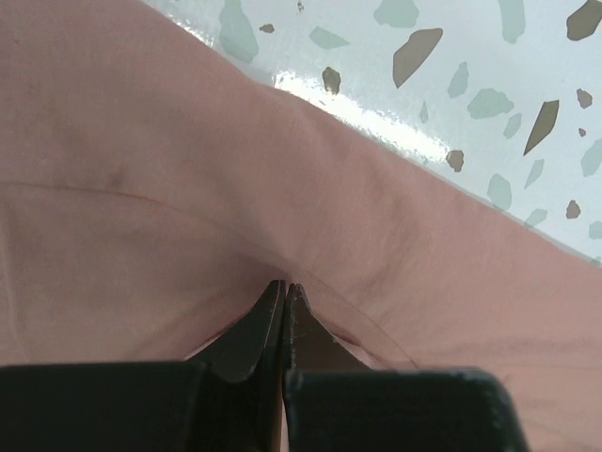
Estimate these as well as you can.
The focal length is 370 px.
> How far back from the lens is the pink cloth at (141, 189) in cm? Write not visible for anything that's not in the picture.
13.3
